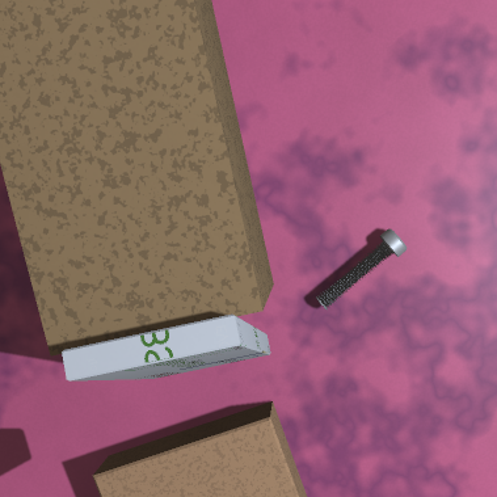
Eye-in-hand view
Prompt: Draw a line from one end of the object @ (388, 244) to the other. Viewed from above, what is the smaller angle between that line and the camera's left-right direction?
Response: 41°.

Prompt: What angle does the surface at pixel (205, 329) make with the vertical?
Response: 76°.

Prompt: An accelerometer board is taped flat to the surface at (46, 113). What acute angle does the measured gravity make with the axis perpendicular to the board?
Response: 0°.

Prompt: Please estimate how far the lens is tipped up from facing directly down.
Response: 5°.

